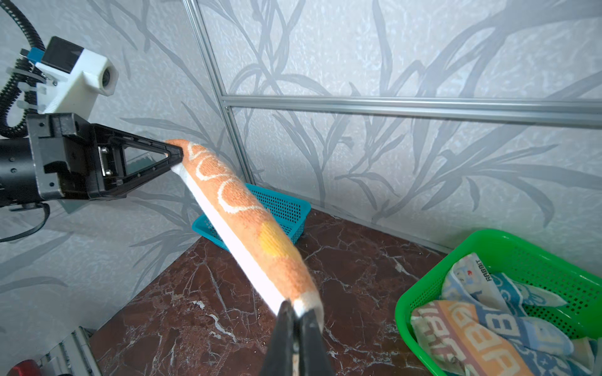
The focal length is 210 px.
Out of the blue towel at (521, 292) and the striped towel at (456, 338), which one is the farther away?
The blue towel is further.

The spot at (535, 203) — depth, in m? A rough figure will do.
About 0.47 m.

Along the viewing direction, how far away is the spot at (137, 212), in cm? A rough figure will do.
70 cm or so.

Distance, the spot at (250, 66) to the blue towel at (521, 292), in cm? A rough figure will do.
It's about 91 cm.

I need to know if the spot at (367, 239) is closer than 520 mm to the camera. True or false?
false

